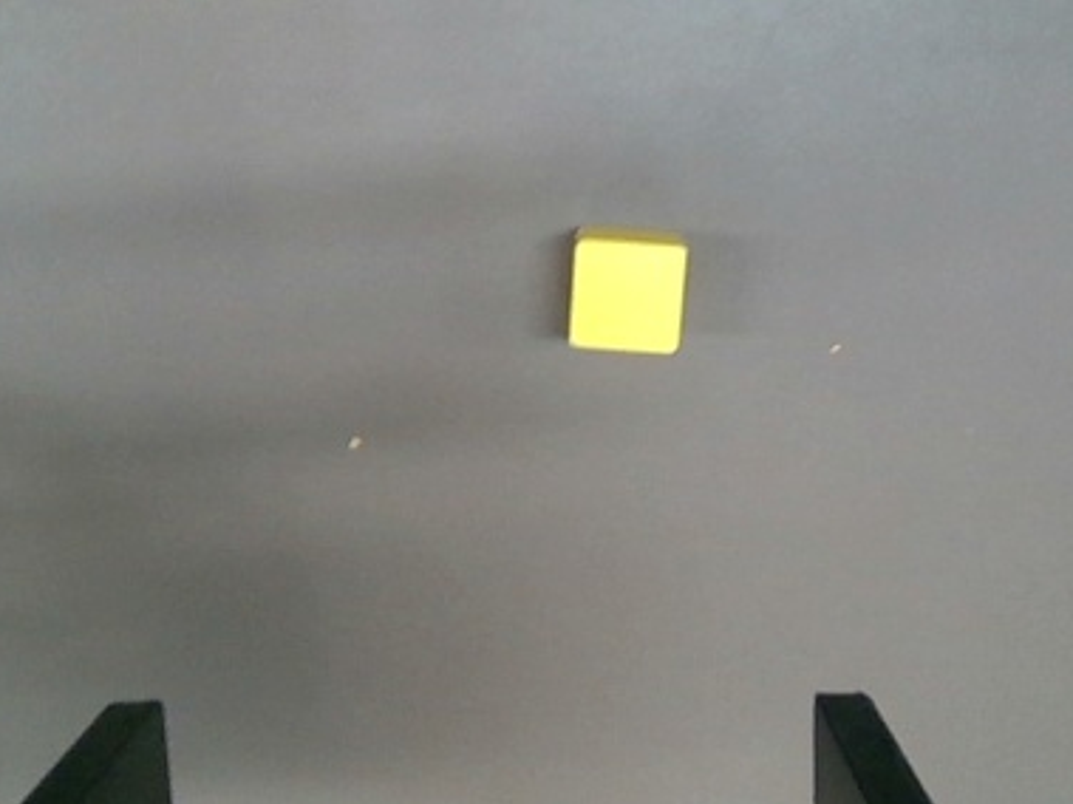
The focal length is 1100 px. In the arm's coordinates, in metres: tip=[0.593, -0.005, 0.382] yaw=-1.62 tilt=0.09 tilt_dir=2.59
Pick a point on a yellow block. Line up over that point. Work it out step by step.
Yellow block: at (629, 290)
Where the gripper would land: (567, 300)
Error right in the image ~ 0.029 m
Error up in the image ~ 0.005 m
Image right, in the arm's axes = (cos(yaw), sin(yaw)) = (cos(-1.62), sin(-1.62)) = (-0.049, -0.999)
Image up, in the arm's axes = (-sin(yaw), cos(yaw)) = (0.999, -0.049)
Move = error right * image right + error up * image up = 0.029 * (-0.049, -0.999) + 0.005 * (0.999, -0.049) = (0.004, -0.029) m
Goal = tip + move = (0.593, -0.005) + (0.004, -0.029) = (0.597, -0.034) m
Distance to move = sqrt(0.004**2 + (-0.029)**2) = 0.029 m
Lined up to begin with (within 0.02 m)? 0.029 >= 0.02, so no
